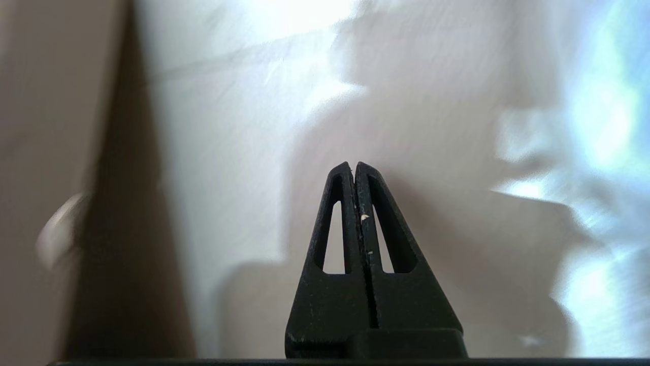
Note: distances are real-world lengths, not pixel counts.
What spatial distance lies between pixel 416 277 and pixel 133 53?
230 mm

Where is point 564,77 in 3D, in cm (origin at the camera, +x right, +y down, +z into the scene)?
(9.3, -4.1, 12.6)

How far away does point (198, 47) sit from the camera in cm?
19.7

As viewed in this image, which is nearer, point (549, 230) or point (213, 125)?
point (549, 230)

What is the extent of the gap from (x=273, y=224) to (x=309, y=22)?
0.358ft

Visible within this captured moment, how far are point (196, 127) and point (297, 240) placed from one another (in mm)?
97

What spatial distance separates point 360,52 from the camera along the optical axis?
6.18 inches

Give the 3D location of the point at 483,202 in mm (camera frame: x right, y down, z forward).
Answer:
(67, 8, 140)

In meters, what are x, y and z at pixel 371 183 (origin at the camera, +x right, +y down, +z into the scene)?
(0.016, 0.000, 0.118)

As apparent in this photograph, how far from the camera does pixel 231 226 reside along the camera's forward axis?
0.200 meters

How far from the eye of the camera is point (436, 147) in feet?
0.480

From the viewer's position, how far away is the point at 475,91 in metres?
0.139

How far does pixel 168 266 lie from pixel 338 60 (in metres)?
0.172

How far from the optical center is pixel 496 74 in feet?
0.444

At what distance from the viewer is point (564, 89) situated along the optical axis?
12.6 cm

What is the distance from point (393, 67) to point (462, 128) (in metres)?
0.042

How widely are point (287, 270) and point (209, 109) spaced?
0.107m

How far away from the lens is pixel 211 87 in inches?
7.74

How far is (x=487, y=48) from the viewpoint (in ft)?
0.445

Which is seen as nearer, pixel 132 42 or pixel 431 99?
pixel 431 99

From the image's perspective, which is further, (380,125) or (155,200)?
(155,200)
